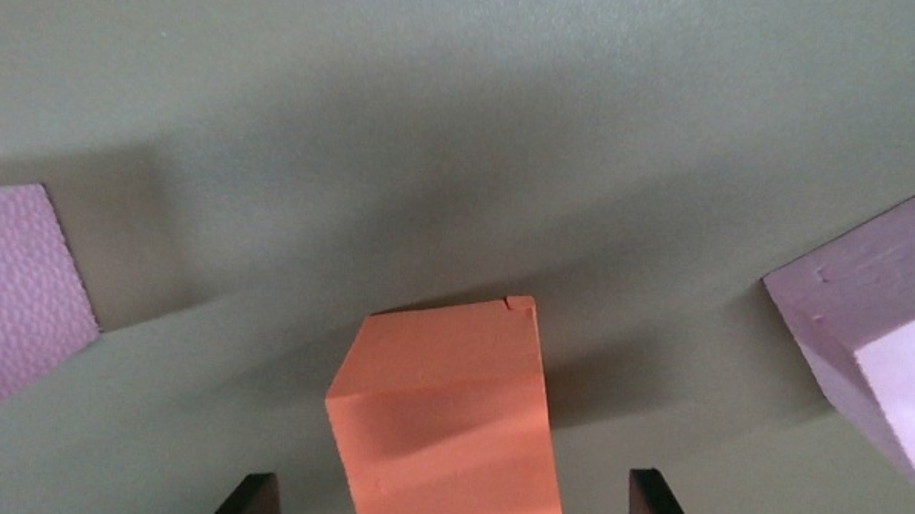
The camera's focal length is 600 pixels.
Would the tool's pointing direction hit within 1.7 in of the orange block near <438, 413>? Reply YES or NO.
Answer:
YES.
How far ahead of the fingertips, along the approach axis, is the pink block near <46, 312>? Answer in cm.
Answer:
About 4 cm.
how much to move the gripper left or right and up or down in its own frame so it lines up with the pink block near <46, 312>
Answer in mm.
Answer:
Left 142 mm / up 38 mm.
